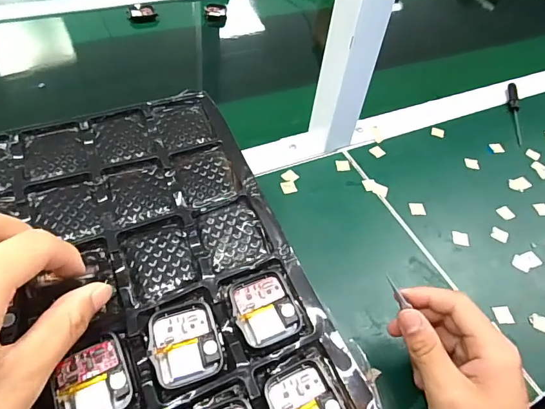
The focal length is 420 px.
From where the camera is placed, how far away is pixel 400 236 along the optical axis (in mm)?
438

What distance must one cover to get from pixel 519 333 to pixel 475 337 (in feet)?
0.424

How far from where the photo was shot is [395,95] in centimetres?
79.4

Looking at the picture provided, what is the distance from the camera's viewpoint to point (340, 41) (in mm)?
398

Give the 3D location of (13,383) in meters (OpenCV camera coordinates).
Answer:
(-0.104, 0.071, 0.177)

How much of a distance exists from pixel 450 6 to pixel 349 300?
187.3 centimetres

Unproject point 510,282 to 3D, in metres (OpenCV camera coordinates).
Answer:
(0.235, 0.075, 0.424)

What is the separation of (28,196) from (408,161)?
40.2cm

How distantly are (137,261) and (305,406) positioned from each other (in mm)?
133

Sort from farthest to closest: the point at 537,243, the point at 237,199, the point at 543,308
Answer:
the point at 537,243, the point at 543,308, the point at 237,199

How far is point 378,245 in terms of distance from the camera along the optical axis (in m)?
0.432

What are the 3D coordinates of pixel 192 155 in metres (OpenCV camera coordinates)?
(-0.064, -0.041, 0.334)

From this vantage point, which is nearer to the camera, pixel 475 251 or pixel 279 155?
pixel 475 251

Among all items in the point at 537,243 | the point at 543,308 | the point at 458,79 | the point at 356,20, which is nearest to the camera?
the point at 356,20

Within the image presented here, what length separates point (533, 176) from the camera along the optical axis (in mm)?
515

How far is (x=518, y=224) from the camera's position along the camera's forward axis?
0.467 metres

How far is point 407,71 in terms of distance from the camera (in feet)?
2.480

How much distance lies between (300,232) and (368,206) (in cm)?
8.3

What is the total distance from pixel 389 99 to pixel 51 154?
653 millimetres

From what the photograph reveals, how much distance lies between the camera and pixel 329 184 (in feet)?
1.552

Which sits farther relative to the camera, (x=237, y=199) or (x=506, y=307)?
(x=506, y=307)

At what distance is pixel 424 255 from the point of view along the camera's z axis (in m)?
0.426

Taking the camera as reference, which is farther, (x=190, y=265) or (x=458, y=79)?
(x=458, y=79)
